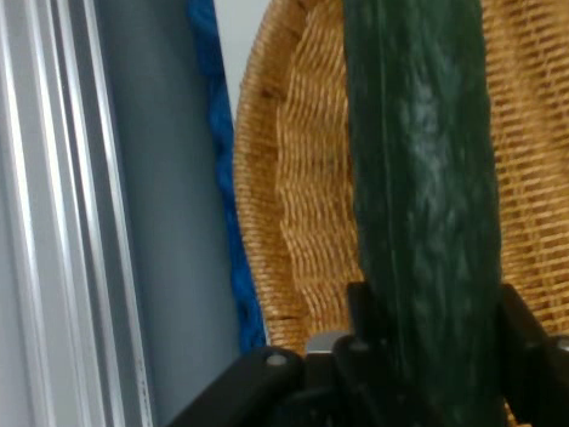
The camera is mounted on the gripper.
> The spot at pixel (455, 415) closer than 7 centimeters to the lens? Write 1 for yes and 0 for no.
0
